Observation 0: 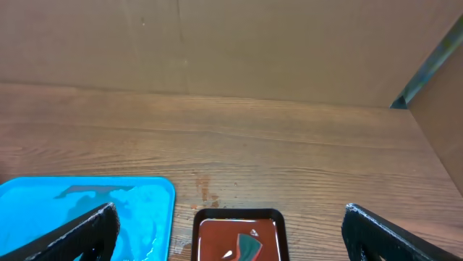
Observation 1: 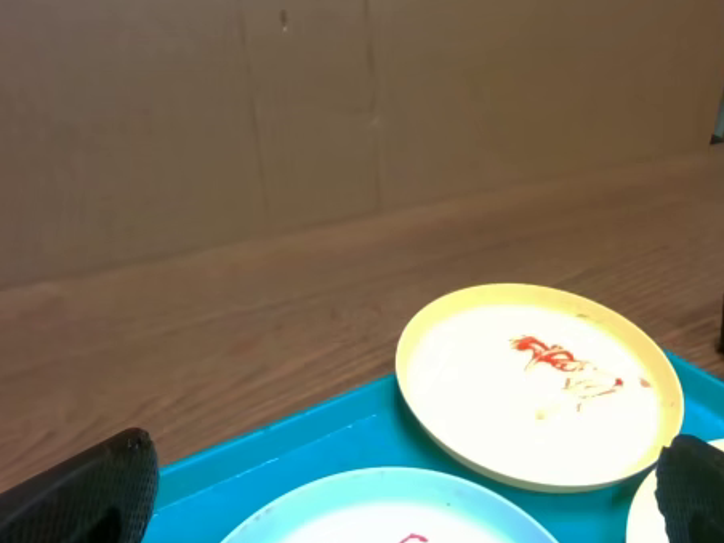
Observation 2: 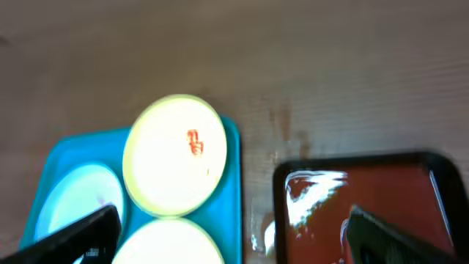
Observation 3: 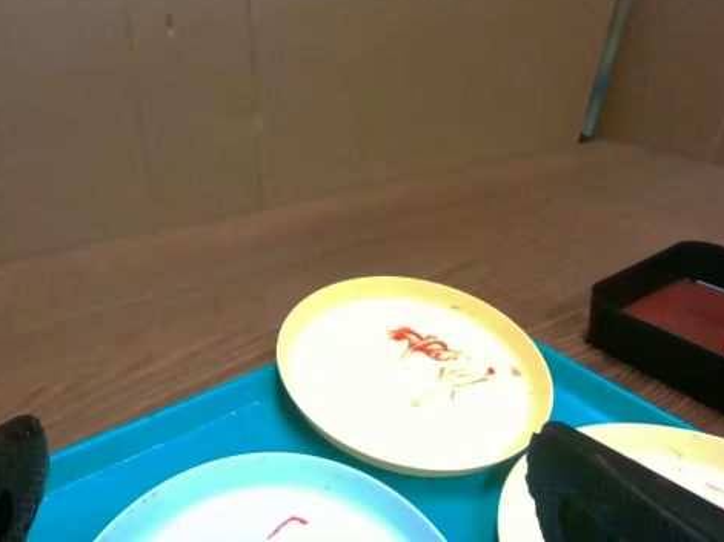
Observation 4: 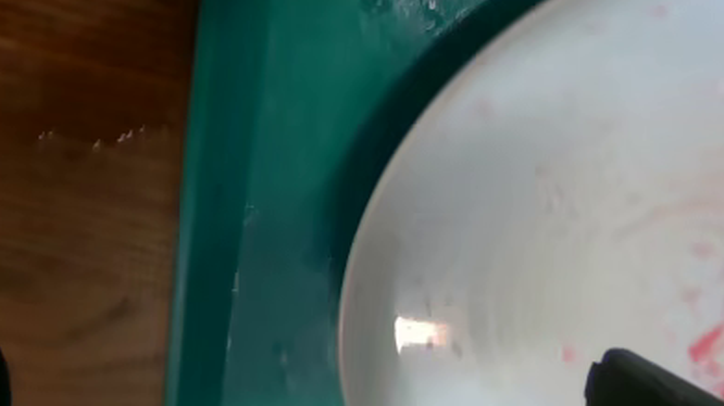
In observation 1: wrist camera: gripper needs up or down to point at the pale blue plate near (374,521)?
down
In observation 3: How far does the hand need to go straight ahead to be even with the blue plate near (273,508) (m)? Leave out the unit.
0.113
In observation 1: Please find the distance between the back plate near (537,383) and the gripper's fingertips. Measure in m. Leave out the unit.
0.284
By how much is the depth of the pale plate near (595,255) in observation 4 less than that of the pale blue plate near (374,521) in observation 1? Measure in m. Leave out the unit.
0.116
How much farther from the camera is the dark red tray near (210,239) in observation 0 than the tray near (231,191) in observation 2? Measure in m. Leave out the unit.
0.144
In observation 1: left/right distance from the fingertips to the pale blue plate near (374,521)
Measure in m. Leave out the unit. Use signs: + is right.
-0.019
